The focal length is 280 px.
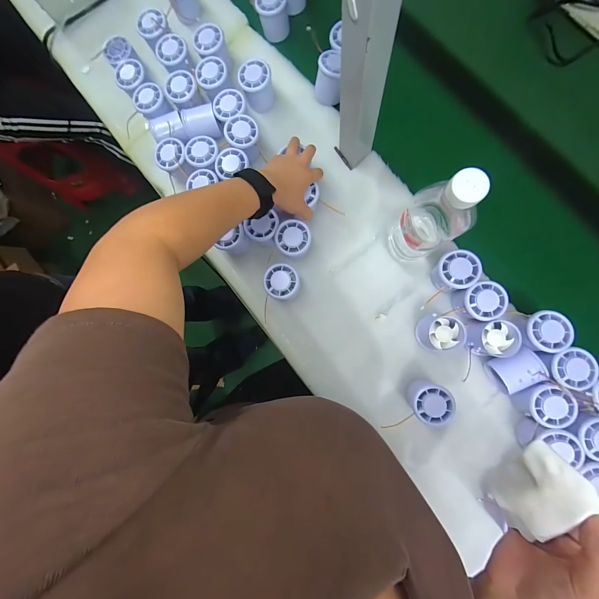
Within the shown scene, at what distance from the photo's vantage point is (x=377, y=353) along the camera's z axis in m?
0.471

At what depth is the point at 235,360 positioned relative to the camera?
3.482ft

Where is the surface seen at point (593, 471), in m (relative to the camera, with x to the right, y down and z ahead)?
(0.377, 0.221, 0.365)

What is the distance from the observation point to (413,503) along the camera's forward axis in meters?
0.206

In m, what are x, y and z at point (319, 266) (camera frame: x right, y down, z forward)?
(0.034, -0.056, 0.489)

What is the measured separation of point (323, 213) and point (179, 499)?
46.2 centimetres

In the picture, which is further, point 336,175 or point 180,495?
point 336,175

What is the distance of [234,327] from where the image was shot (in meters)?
1.060

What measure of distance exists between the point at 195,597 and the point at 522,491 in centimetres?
26.8

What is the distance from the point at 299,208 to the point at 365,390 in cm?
31.0

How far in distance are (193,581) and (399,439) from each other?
420 millimetres

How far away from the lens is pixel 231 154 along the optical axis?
18.45 inches

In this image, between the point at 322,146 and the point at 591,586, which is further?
the point at 322,146

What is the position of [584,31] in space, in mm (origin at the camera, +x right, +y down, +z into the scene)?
(480, -452, 481)

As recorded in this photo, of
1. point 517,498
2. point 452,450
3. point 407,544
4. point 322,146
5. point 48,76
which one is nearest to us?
point 407,544

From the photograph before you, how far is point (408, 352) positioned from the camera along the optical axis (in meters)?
0.464

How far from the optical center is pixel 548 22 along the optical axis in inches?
19.14

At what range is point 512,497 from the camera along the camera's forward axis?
240 millimetres

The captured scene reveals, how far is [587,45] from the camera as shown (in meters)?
0.469

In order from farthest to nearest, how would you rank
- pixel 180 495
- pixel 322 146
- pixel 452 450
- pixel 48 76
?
pixel 48 76 > pixel 322 146 > pixel 452 450 > pixel 180 495

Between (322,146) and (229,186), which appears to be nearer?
(229,186)

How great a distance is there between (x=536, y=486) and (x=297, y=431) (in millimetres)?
205

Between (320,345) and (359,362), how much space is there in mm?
71
